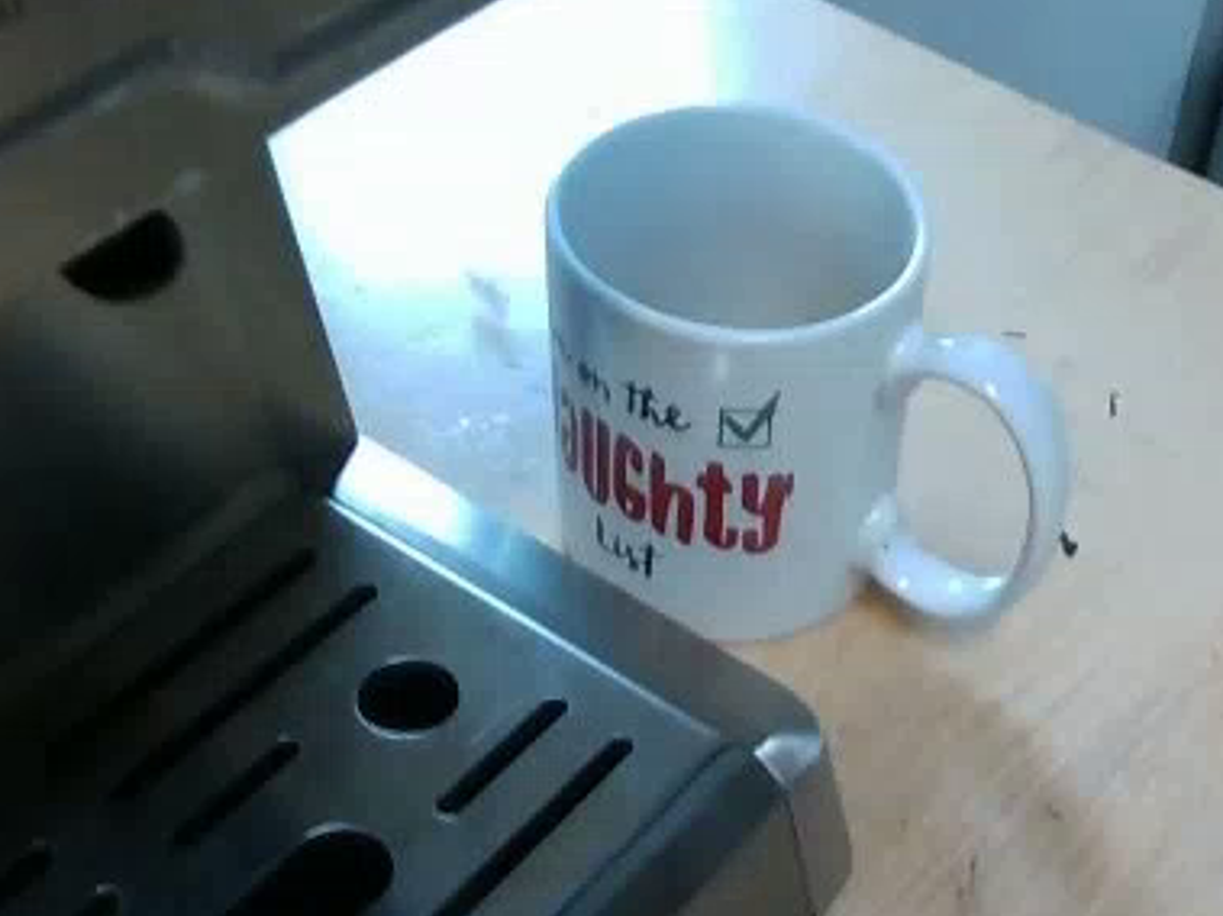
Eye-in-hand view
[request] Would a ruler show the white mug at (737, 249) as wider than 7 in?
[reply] nope
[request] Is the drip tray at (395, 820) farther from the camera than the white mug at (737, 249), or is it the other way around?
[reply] the white mug
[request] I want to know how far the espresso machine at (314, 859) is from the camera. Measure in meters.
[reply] 0.344 m
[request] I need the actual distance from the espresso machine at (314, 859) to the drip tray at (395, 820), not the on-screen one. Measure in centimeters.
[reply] 1.5 cm
